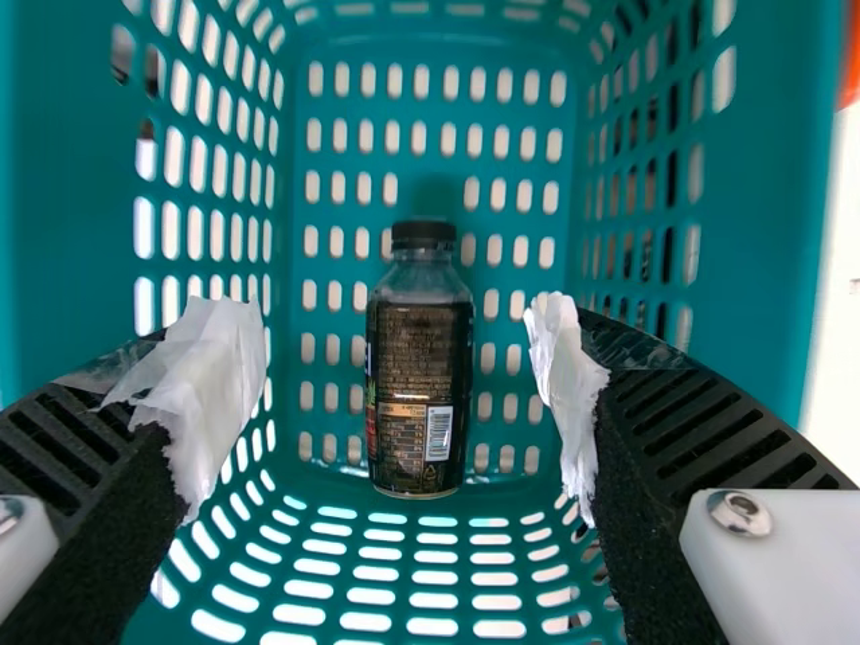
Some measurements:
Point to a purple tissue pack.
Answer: I'd need a view that shows the purple tissue pack, and this one doesn't.
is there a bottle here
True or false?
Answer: True
